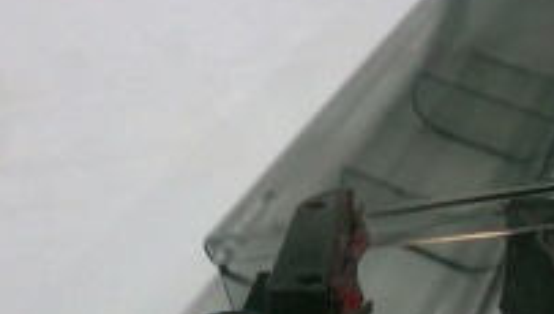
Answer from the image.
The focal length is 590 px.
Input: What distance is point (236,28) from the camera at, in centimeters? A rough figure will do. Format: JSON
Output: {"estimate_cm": 31}
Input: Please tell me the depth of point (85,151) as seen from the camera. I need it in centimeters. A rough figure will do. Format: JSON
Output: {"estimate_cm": 25}
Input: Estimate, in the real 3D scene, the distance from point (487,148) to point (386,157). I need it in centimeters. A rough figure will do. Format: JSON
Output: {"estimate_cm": 4}
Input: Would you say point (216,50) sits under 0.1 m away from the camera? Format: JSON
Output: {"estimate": false}
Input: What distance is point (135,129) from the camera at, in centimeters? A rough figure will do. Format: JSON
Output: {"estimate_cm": 26}
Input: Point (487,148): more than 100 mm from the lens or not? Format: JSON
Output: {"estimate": true}
